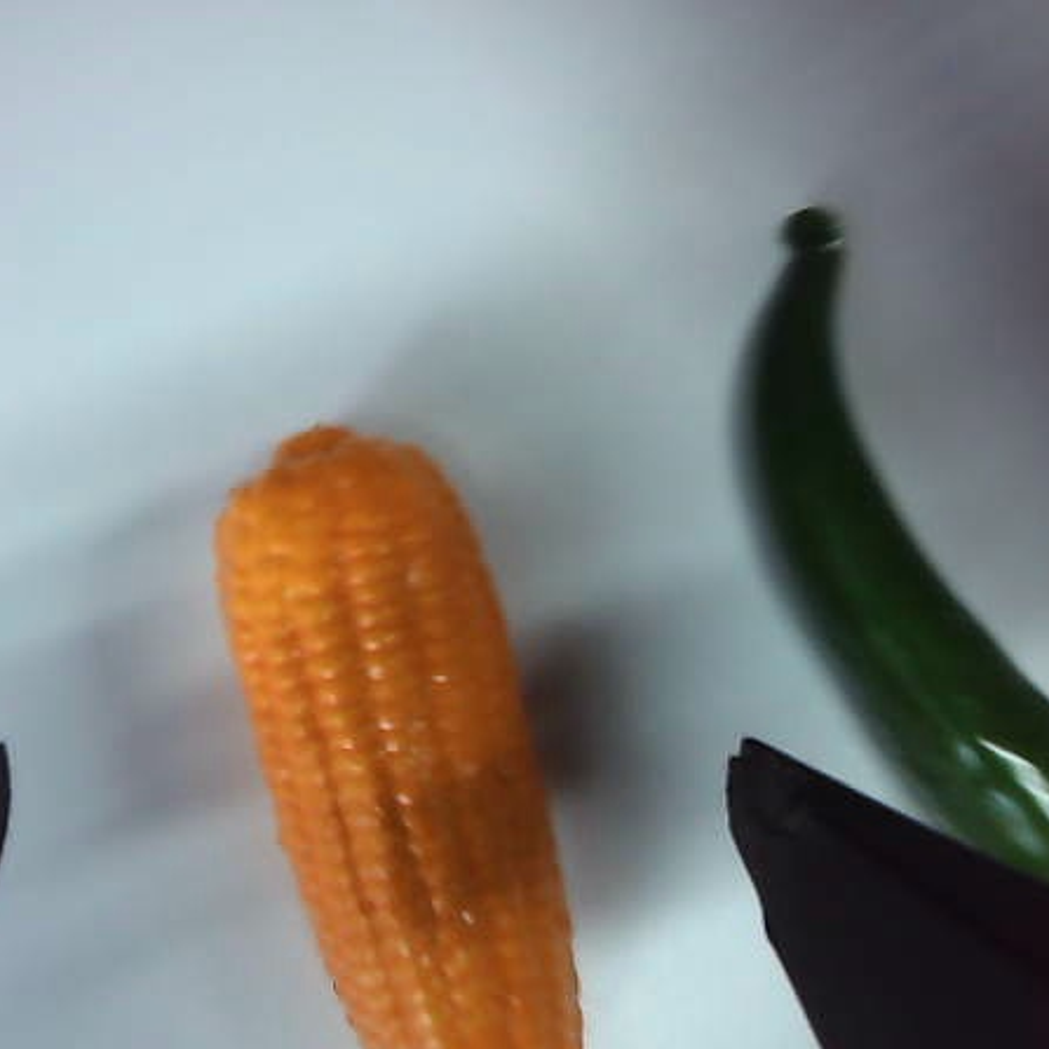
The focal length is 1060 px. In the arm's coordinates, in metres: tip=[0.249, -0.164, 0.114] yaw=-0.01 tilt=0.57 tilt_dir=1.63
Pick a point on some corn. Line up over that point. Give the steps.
Corn: at (364, 616)
Going straight down, the gripper lands at: (389, 783)
Gap right in the image ≈ -0.004 m
Gap up in the image ≈ 0.029 m
Image right, in the arm's axes = (cos(yaw), sin(yaw)) = (cos(-0.01), sin(-0.01)) = (1.000, -0.010)
Image up, in the arm's axes = (-sin(yaw), cos(yaw)) = (0.010, 1.000)
Move = gap right · image right + gap up · image up = -0.004 · (1.000, -0.010) + 0.029 · (0.010, 1.000) = (-0.004, 0.029) m
New position = tip + move = (0.249, -0.164) + (-0.004, 0.029) = (0.245, -0.135) m
Length of the move = √((-0.004)² + 0.029²) = 0.029 m
Lined up already (within 0.02 m)? 0.029 ≥ 0.02, so no
